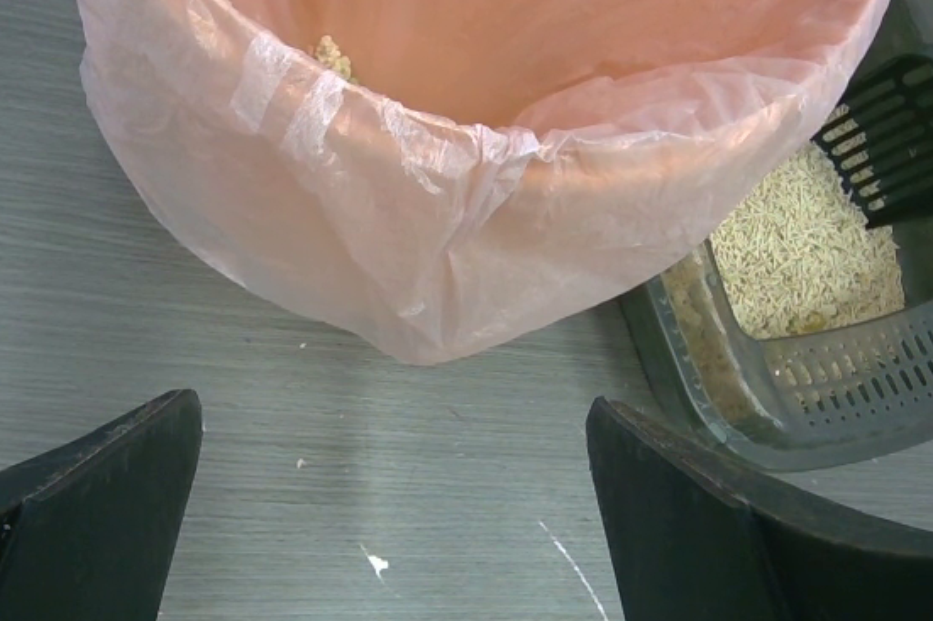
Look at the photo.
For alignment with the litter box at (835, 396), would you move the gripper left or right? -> right
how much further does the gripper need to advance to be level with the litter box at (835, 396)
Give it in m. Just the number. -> 0.112
